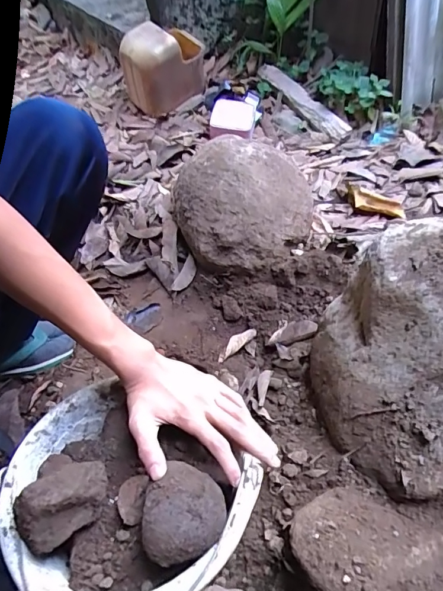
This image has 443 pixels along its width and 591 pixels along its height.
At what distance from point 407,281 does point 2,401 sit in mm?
575

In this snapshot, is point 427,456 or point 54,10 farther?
point 54,10

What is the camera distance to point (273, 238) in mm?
701

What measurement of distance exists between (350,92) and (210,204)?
0.587 m

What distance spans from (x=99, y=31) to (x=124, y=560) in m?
1.545

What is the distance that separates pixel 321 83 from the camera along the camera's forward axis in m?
1.092

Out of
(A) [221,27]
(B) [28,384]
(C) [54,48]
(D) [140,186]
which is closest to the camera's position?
(B) [28,384]

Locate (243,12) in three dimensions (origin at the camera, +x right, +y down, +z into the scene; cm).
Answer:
(6.5, -84.9, 124.1)

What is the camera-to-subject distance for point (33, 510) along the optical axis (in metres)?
0.352

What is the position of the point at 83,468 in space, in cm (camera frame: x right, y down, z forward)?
(-13.4, 16.7, 40.0)

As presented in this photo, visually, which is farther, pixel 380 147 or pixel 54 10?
pixel 54 10

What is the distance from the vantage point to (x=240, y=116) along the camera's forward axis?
1.036 meters

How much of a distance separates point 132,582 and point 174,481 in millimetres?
108

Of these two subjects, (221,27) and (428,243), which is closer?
(428,243)

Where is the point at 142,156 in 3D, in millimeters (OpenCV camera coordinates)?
(-201, -355, 1051)

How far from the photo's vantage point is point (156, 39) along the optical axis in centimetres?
103.5

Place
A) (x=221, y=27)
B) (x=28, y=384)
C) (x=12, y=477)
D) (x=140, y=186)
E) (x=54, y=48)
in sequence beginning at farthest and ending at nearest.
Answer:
(x=54, y=48) → (x=221, y=27) → (x=140, y=186) → (x=28, y=384) → (x=12, y=477)

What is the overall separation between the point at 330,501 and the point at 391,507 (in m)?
0.069

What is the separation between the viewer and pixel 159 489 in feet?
1.225

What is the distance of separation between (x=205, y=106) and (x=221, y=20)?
0.395 meters

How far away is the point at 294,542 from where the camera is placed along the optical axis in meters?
0.403

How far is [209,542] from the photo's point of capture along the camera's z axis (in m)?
0.359

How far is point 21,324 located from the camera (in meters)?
0.654
